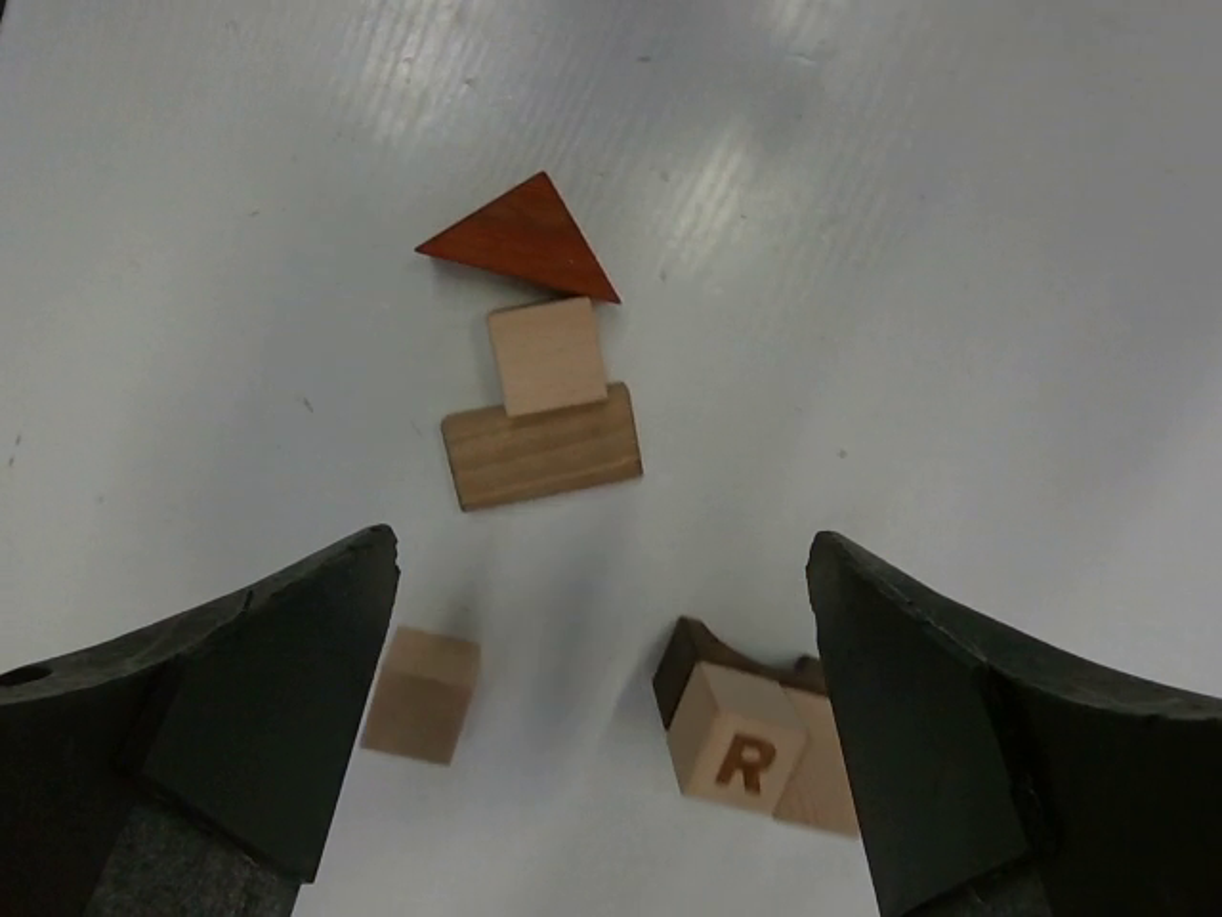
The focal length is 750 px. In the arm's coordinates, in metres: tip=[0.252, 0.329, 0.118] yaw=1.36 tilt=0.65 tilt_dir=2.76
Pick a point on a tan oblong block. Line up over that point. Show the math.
Tan oblong block: at (543, 447)
Spot straight below the gripper: (576, 446)
Offset right in the image ≈ -0.010 m
Offset up in the image ≈ 0.000 m
Image right, in the arm's axes = (cos(yaw), sin(yaw)) = (cos(1.36), sin(1.36)) = (0.209, 0.978)
Image up, in the arm's axes = (-sin(yaw), cos(yaw)) = (-0.978, 0.209)
Move = offset right × image right + offset up × image up = -0.010 × (0.209, 0.978) + 0.000 × (-0.978, 0.209) = (-0.002, -0.010) m
New position = tip + move = (0.252, 0.329) + (-0.002, -0.010) = (0.250, 0.319) m
Distance to move = √((-0.002)² + (-0.010)²) = 0.010 m
Lined up before the move (within 0.02 m)? 0.010 < 0.02, so yes
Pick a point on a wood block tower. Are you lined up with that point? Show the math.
Wood block tower: at (543, 383)
Spot straight below the gripper: (576, 446)
Offset right in the image ≈ -0.010 m
Offset up in the image ≈ 0.021 m
Image right, in the arm's axes = (cos(yaw), sin(yaw)) = (cos(1.36), sin(1.36)) = (0.209, 0.978)
Image up, in the arm's axes = (-sin(yaw), cos(yaw)) = (-0.978, 0.209)
Move = offset right × image right + offset up × image up = -0.010 × (0.209, 0.978) + 0.021 × (-0.978, 0.209) = (-0.023, -0.005) m
New position = tip + move = (0.252, 0.329) + (-0.023, -0.005) = (0.229, 0.324) m
Distance to move = √((-0.023)² + (-0.005)²) = 0.024 m
Lined up (within 0.02 m)? 0.024 ≥ 0.02, so no
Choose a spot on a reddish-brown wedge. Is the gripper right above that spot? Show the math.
Reddish-brown wedge: at (520, 243)
Spot straight below the gripper: (576, 446)
Offset right in the image ≈ -0.015 m
Offset up in the image ≈ 0.060 m
Image right, in the arm's axes = (cos(yaw), sin(yaw)) = (cos(1.36), sin(1.36)) = (0.209, 0.978)
Image up, in the arm's axes = (-sin(yaw), cos(yaw)) = (-0.978, 0.209)
Move = offset right × image right + offset up × image up = -0.015 × (0.209, 0.978) + 0.060 × (-0.978, 0.209) = (-0.062, -0.002) m
New position = tip + move = (0.252, 0.329) + (-0.062, -0.002) = (0.190, 0.327) m
Distance to move = √((-0.062)² + (-0.002)²) = 0.062 m
Lined up (within 0.02 m)? 0.062 ≥ 0.02, so no
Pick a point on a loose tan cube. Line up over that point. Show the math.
Loose tan cube: at (421, 696)
Spot straight below the gripper: (576, 446)
Offset right in the image ≈ -0.051 m
Offset up in the image ≈ -0.076 m
Image right, in the arm's axes = (cos(yaw), sin(yaw)) = (cos(1.36), sin(1.36)) = (0.209, 0.978)
Image up, in the arm's axes = (-sin(yaw), cos(yaw)) = (-0.978, 0.209)
Move = offset right × image right + offset up × image up = -0.051 × (0.209, 0.978) + (-0.076) × (-0.978, 0.209) = (0.064, -0.066) m
New position = tip + move = (0.252, 0.329) + (0.064, -0.066) = (0.316, 0.263) m
Distance to move = √(0.064² + (-0.066)²) = 0.092 m
Lined up before the move (within 0.02 m)? 0.092 ≥ 0.02, so no
